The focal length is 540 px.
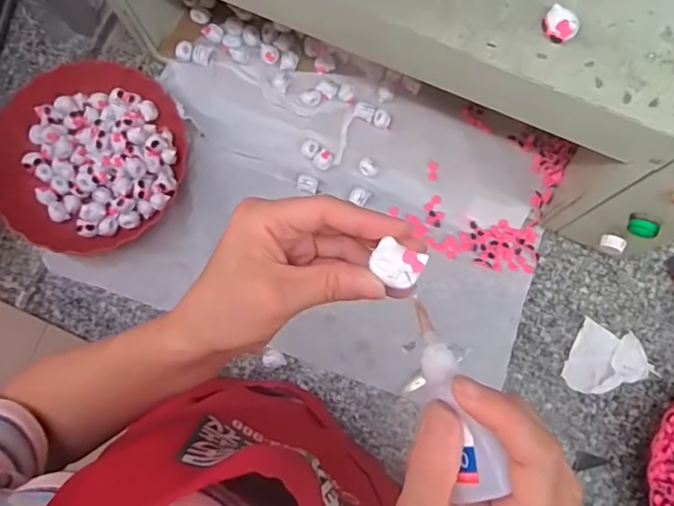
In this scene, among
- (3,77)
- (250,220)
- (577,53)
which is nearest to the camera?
(250,220)

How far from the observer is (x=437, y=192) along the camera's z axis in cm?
69.0

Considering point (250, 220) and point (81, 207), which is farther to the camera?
point (81, 207)

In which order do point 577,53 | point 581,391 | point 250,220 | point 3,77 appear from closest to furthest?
point 250,220
point 577,53
point 581,391
point 3,77

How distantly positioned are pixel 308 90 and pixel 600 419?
54.4 cm

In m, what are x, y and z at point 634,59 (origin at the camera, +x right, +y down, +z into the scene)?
(0.227, -0.147, 0.410)

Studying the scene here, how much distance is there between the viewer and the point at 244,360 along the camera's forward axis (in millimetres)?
667

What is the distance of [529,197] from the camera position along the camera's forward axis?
2.207ft

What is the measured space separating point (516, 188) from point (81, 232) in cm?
55.3

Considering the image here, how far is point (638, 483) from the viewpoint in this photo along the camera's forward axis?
628mm

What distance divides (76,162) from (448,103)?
49.1 centimetres

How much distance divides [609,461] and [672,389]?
0.116m

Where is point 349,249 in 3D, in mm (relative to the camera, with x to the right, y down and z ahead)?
(7, -2, 292)

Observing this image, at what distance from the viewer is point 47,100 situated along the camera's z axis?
0.714 m

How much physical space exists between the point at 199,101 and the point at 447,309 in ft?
1.387

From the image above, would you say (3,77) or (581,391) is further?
(3,77)

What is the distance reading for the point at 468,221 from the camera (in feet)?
2.248

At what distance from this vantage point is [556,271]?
67.7 centimetres

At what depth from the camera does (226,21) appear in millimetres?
715

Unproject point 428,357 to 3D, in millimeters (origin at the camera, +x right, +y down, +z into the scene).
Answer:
(41, 47, 243)

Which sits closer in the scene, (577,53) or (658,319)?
(577,53)

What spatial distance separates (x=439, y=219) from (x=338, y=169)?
14.5 centimetres

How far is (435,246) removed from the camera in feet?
2.255
